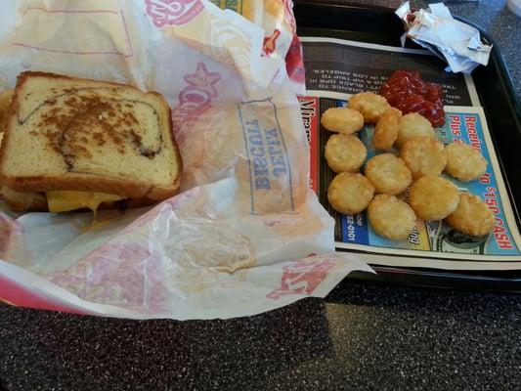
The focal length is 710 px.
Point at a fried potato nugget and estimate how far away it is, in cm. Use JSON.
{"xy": [391, 217], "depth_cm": 45.6}
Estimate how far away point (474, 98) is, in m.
0.558
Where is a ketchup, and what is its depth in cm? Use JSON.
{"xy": [414, 96], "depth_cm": 53.0}
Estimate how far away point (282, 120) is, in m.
0.470
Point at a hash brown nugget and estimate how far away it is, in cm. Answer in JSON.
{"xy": [433, 197], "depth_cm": 46.4}
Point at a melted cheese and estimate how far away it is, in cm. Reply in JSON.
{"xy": [77, 200], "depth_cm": 44.3}
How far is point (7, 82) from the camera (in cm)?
48.2
